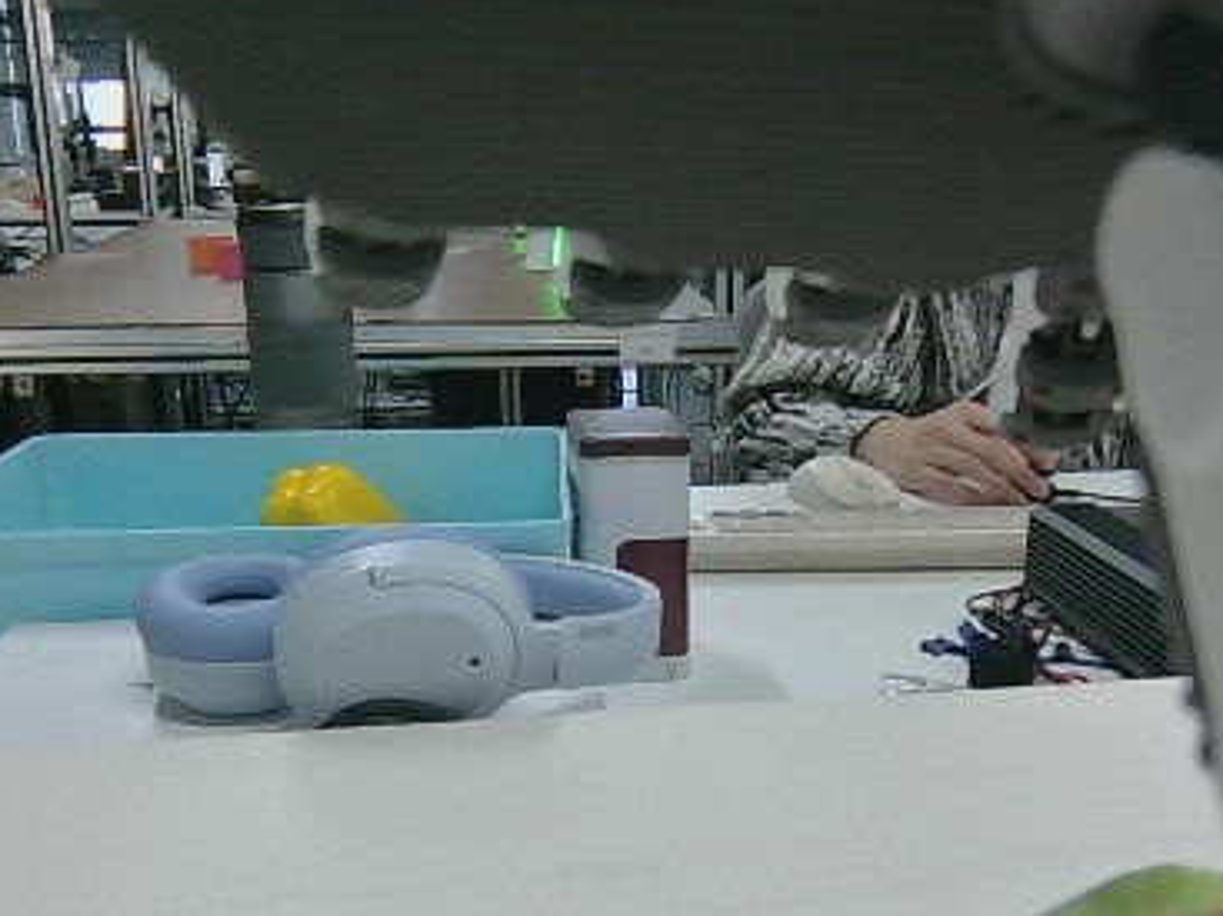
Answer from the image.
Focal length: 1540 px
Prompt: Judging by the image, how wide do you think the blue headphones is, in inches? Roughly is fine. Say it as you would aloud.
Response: three inches

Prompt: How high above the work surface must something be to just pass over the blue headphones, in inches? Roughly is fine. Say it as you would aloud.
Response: two inches

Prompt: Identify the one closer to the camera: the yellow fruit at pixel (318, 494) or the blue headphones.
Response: the blue headphones

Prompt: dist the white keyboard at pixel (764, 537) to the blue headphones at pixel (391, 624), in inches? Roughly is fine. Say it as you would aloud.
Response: twenty inches

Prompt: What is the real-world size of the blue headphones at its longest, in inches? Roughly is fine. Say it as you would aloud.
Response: eight inches

